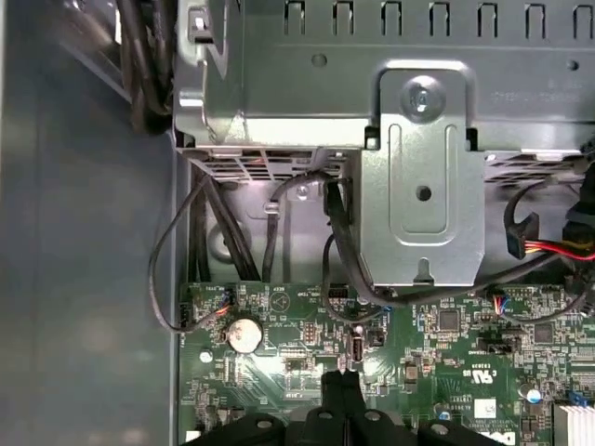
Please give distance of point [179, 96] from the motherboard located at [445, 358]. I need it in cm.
~20.3 centimeters.
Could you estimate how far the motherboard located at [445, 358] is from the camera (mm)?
~221 millimeters.
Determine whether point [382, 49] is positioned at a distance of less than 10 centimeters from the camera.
No.
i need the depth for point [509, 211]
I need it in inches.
~8.1 inches.
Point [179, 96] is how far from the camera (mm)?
~138 millimeters.
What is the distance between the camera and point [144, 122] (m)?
~0.153 meters.
